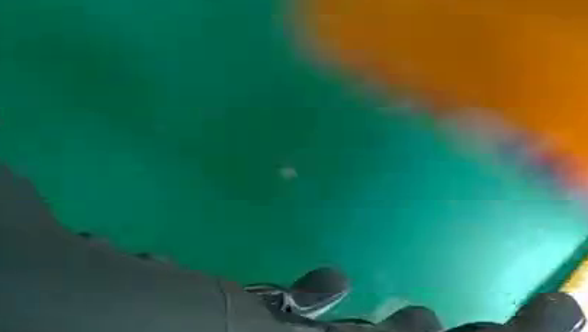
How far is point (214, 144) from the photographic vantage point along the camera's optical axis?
0.244 meters

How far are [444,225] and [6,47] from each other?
0.686 ft

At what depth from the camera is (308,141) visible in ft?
0.857

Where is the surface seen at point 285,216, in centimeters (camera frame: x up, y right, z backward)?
(-2.1, -0.3, -27.3)

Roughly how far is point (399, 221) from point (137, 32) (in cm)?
15.1

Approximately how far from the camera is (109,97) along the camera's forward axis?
22.1 centimetres

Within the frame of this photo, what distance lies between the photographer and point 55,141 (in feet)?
0.723

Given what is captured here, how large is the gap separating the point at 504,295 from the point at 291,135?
19.3cm

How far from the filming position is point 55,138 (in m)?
0.220

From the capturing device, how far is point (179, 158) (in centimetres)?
24.1

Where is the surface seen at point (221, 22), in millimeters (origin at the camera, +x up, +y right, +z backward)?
(50, -24, -225)

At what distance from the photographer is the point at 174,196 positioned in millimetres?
247

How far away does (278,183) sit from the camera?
0.263 metres

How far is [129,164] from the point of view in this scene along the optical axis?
23.4 cm

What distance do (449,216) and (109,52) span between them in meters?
0.183

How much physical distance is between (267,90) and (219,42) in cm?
2.7

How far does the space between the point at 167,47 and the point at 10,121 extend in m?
0.052

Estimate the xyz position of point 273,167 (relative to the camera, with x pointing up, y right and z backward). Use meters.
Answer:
(-0.001, -0.007, -0.260)
